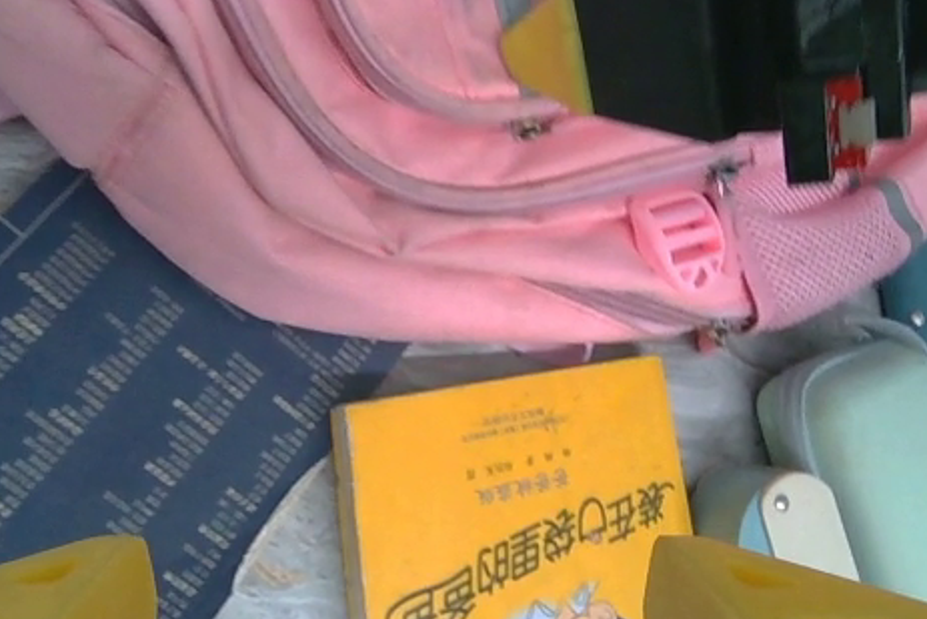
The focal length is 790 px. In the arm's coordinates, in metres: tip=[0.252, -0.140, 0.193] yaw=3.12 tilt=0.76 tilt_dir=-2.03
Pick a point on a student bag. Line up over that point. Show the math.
Student bag: at (257, 25)
Where the gripper would land: (196, 511)
Error right in the image ≈ -0.001 m
Error up in the image ≈ 0.129 m
Image right, in the arm's axes = (cos(yaw), sin(yaw)) = (cos(3.12), sin(3.12)) = (-1.000, 0.022)
Image up, in the arm's axes = (-sin(yaw), cos(yaw)) = (-0.022, -1.000)
Move = error right · image right + error up · image up = -0.001 · (-1.000, 0.022) + 0.129 · (-0.022, -1.000) = (-0.002, -0.129) m
New position = tip + move = (0.252, -0.140) + (-0.002, -0.129) = (0.250, -0.269) m
Length of the move = √((-0.002)² + (-0.129)²) = 0.129 m
Lined up already (within 0.02 m)? 0.129 ≥ 0.02, so no
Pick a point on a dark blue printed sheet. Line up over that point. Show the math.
Dark blue printed sheet: at (21, 405)
Where the gripper would land: (196, 511)
Error right in the image ≈ -0.054 m
Error up in the image ≈ 0.031 m
Image right, in the arm's axes = (cos(yaw), sin(yaw)) = (cos(3.12), sin(3.12)) = (-1.000, 0.022)
Image up, in the arm's axes = (-sin(yaw), cos(yaw)) = (-0.022, -1.000)
Move = error right · image right + error up · image up = -0.054 · (-1.000, 0.022) + 0.031 · (-0.022, -1.000) = (0.053, -0.032) m
New position = tip + move = (0.252, -0.140) + (0.053, -0.032) = (0.305, -0.172) m
Length of the move = √(0.053² + (-0.032)²) = 0.062 m
Lined up already (within 0.02 m)? 0.062 ≥ 0.02, so no
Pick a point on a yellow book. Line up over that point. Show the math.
Yellow book: at (519, 567)
Where the gripper would land: (196, 511)
Error right in the image ≈ 0.112 m
Error up in the image ≈ -0.021 m
Image right, in the arm's axes = (cos(yaw), sin(yaw)) = (cos(3.12), sin(3.12)) = (-1.000, 0.022)
Image up, in the arm's axes = (-sin(yaw), cos(yaw)) = (-0.022, -1.000)
Move = error right · image right + error up · image up = 0.112 · (-1.000, 0.022) + (-0.021) · (-0.022, -1.000) = (-0.112, 0.023) m
New position = tip + move = (0.252, -0.140) + (-0.112, 0.023) = (0.140, -0.117) m
Length of the move = √((-0.112)² + 0.023²) = 0.114 m
Lined up already (within 0.02 m)? 0.114 ≥ 0.02, so no
